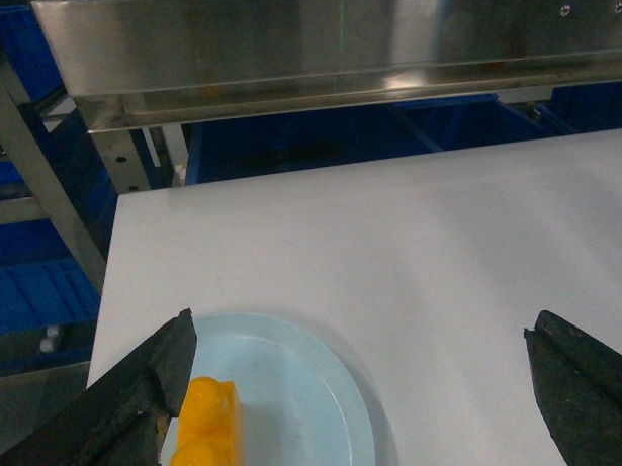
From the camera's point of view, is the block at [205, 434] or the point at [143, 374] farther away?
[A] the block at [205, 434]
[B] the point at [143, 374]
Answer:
A
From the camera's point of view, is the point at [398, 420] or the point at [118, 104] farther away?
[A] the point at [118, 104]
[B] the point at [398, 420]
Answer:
A
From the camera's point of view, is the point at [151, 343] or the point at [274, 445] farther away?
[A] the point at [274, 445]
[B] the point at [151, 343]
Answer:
A
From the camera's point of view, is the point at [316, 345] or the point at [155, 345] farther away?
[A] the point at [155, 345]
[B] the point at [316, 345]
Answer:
B
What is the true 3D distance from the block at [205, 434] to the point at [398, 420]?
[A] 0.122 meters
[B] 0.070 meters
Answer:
A
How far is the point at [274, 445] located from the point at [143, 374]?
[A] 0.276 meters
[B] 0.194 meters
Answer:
B
